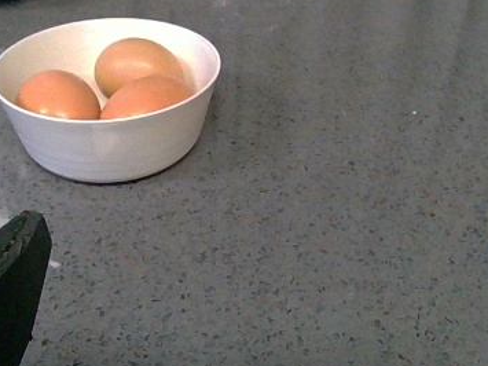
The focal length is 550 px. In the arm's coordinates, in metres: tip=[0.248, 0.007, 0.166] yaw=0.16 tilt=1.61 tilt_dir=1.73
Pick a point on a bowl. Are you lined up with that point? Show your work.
Bowl: at (107, 147)
Going straight down, the gripper lands: below the picture
Error right in the picture ≈ -0.058 m
Error up in the picture ≈ 0.134 m
Picture right, in the arm's axes = (cos(yaw), sin(yaw)) = (cos(0.16), sin(0.16)) = (0.987, 0.159)
Picture up, in the arm's axes = (-sin(yaw), cos(yaw)) = (-0.159, 0.987)
Move = error right × picture right + error up × picture up = -0.058 × (0.987, 0.159) + 0.134 × (-0.159, 0.987) = (-0.079, 0.123) m
New position = tip + move = (0.248, 0.007) + (-0.079, 0.123) = (0.169, 0.130) m
Distance to move = √((-0.079)² + 0.123²) = 0.146 m
Lined up (within 0.02 m)? 0.146 ≥ 0.02, so no
